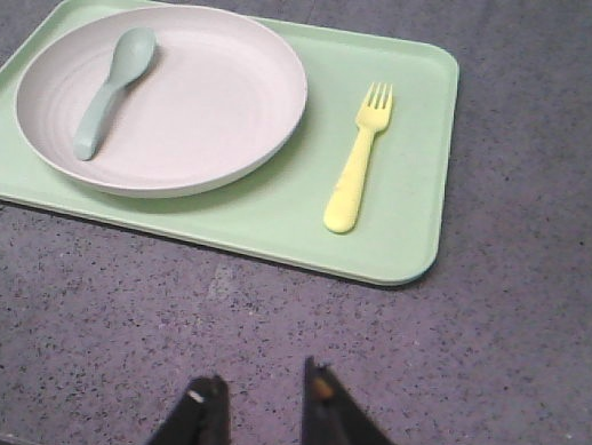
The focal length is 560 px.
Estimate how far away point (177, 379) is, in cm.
32.4
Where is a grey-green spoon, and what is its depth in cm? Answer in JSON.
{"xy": [133, 56], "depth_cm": 49.1}
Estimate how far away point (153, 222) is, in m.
0.39
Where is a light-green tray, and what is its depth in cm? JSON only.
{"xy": [264, 216], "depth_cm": 39.5}
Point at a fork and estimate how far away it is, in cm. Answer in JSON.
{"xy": [374, 114], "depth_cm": 45.1}
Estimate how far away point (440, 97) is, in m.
0.47
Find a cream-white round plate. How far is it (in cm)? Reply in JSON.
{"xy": [218, 100], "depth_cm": 46.9}
